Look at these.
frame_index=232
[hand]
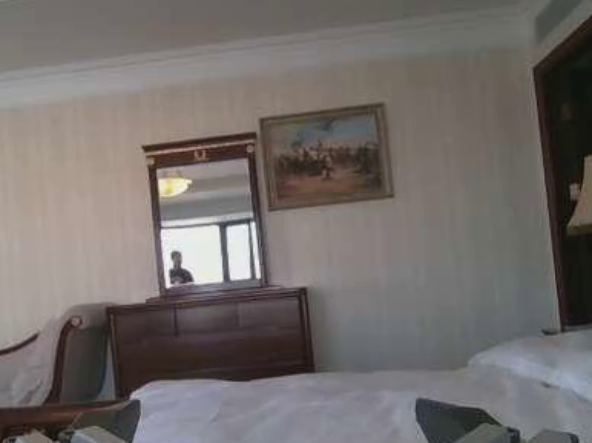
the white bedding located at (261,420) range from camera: 1.2 meters
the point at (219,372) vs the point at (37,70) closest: The point at (219,372)
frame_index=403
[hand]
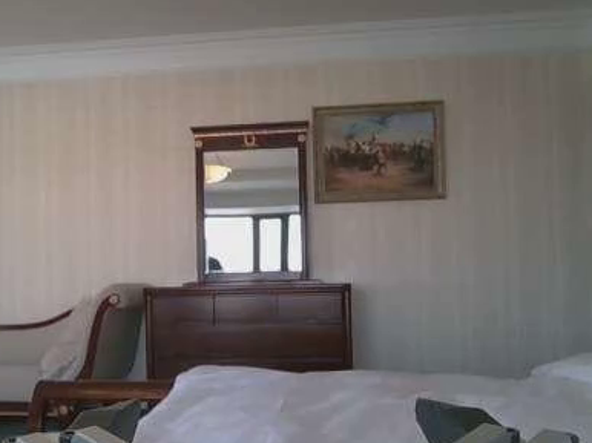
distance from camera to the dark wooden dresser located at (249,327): 3.3 meters
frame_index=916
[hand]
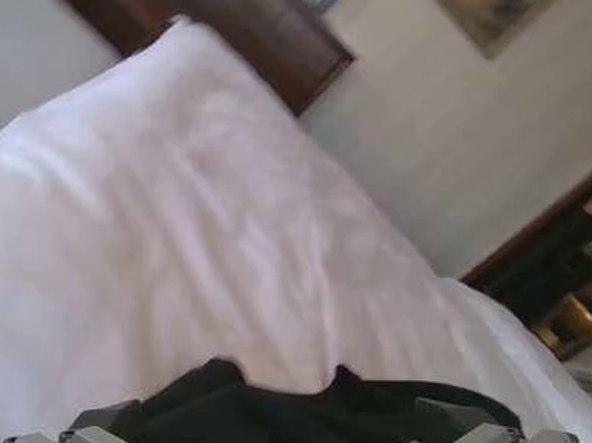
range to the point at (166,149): 0.6 meters
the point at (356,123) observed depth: 3.6 meters
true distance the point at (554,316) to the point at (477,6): 1.7 meters
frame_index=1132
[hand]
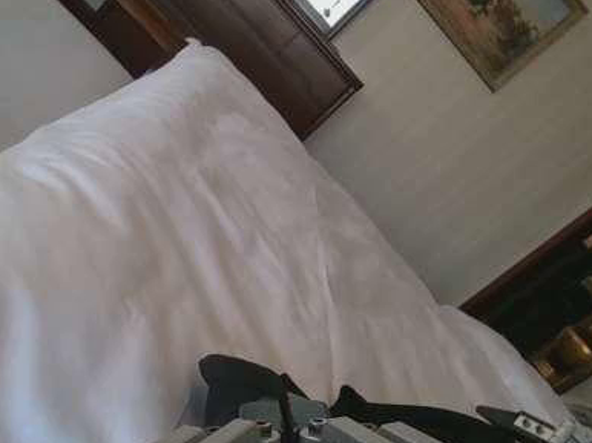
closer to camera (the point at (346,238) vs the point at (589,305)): The point at (346,238)
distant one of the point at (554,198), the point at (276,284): The point at (554,198)
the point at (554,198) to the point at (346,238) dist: 3.0 meters
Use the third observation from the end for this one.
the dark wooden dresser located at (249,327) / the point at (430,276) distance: 1.2 meters
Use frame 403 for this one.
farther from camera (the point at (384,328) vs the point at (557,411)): The point at (384,328)
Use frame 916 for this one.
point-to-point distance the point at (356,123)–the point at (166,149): 3.0 meters
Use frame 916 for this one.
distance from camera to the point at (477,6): 3.4 meters
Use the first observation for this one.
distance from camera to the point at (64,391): 3.1 meters
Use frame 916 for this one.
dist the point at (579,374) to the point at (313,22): 1.9 meters
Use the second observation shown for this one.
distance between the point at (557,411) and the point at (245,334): 2.3 meters
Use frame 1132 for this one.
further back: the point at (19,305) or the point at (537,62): The point at (537,62)
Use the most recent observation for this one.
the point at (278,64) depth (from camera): 3.0 meters
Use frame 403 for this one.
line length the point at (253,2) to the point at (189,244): 1.5 meters
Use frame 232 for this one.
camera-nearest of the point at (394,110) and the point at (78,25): The point at (78,25)
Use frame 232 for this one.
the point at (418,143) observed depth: 3.9 meters
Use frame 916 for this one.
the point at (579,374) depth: 2.4 meters
